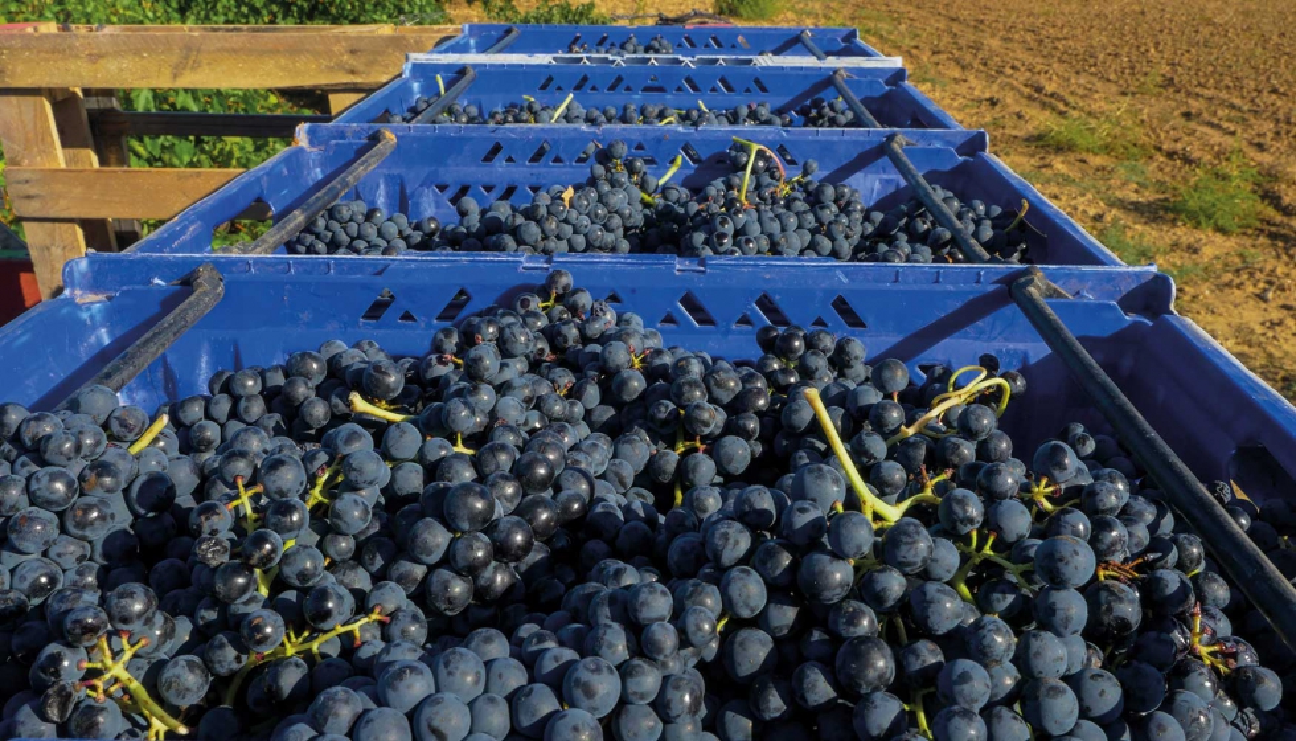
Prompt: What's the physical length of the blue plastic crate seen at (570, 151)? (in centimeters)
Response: 66.7 centimetres.

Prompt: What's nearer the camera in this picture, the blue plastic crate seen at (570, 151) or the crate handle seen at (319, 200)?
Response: The crate handle.

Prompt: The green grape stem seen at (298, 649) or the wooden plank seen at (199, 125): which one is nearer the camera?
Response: The green grape stem.

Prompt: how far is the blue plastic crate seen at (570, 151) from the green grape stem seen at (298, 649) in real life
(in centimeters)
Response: 47.0 centimetres.

